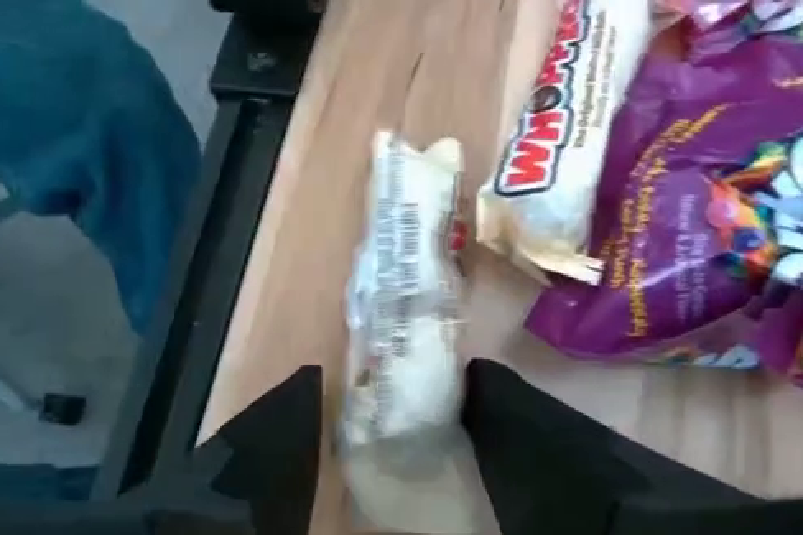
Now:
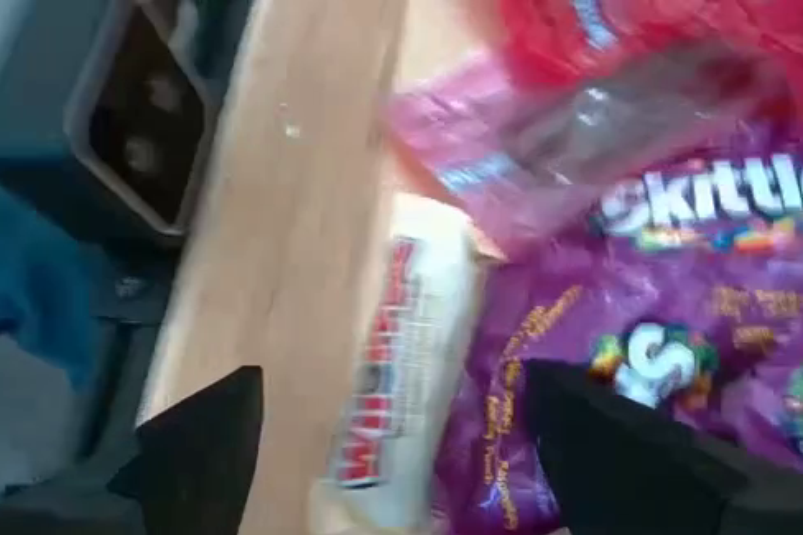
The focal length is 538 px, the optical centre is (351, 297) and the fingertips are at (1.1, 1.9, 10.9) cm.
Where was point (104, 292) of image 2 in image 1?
[234, 68]
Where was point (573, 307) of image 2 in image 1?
[728, 116]
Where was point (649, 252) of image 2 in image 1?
out of view
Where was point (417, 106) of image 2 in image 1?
out of view
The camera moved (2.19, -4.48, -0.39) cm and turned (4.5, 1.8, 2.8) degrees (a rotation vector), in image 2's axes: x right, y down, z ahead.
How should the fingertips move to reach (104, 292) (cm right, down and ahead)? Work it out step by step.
Same point in image 1: (234, 68)
Lens distortion: small
Without the rotation = (234, 68) rotated by (-4.5, -1.8, -2.8) degrees = (210, 121)
Disparity in y = 121 − 292 = -171 px
Pixels from centre = 121 − 297 = -176 px
Depth = (focal length × move down − pixels from centre × move ahead) ÷ disparity = (538 × (-4.48) − (-176) × (-0.39)) ÷ (-171) = (-2410.24 − 68.64) ÷ (-171) = -2478.88 ÷ (-171) = 14.5 cm
Right of the camera = (x − centre x) × depth ÷ focal length = (104 − 351) × 14.5 ÷ 538 = -6.7 cm
Down from the camera = (y − centre y) × depth ÷ focal length = (292 − 297) × 14.5 ÷ 538 = -0.1 cm
From the fingertips = (right, down, depth) − fingertips = (-6.7, -0.1, 14.5) − (1.1, 1.9, 10.9) = (-7.8, -2.0, 3.6) cm
Would closing now pinch that exact spot? no
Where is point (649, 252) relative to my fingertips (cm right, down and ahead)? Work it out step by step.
Same point in image 1: out of view, so can't triangulate
Depth by eye ≈ 12.0 cm
Right of the camera = (x − centre x) × depth ÷ focal length = (649 − 351) × 12.0 ÷ 538 = 6.6 cm
Down from the camera = (y − centre y) × depth ÷ focal length = (252 − 297) × 12.0 ÷ 538 = -1.0 cm
From the fingertips = (right, down, depth) − fingertips = (6.6, -1.0, 12.0) − (1.1, 1.9, 10.9) = (5.5, -2.9, 1.1) cm
Would closing now pinch that exact spot? no
